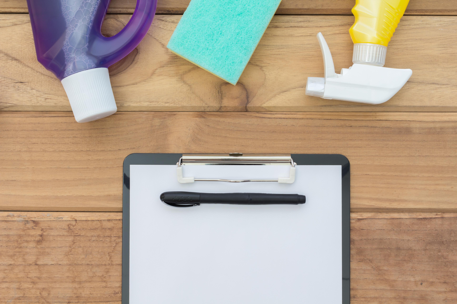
[request] how far between the white spray trigger nozzle at pixel (355,80) and the pen cap at pixel (180,197)
A rough figure will do. Answer in a sentence.
[reply] The distance from the white spray trigger nozzle at pixel (355,80) to the pen cap at pixel (180,197) is 8 inches.
[request] How far away does the metal clip at pixel (235,161) sit from the point where this was shot? A rough figure will do. Answer in a sentence.
[reply] The metal clip at pixel (235,161) sits 13 inches from the camera.
[request] Depth estimate for the pen clip at pixel (181,205), please. A rough figure will do. Answer in a sentence.
[reply] From where the picture was taken, the pen clip at pixel (181,205) is about 13 inches away.
[request] Depth to the white bottle cap at pixel (90,94), please. A rough figure will do. Answer in a sentence.
[reply] Looking through the camera, the white bottle cap at pixel (90,94) is about 12 inches away.
